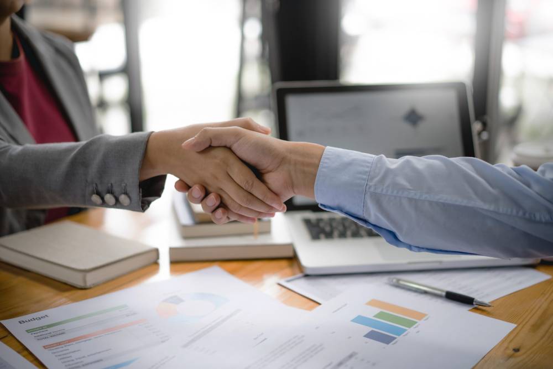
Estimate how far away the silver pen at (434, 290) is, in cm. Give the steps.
Edges: (390, 280), (490, 306)
Actual size across the line of sight: about 18.9 cm
Size in pixels = sqrt((490 - 390)^2 + (306 - 280)^2) = 103 px
Focal length: about 460 px
Distance from the camera = focal length * actual size / size in pixels = 460 * 18.9 / 103 = 84.4 cm
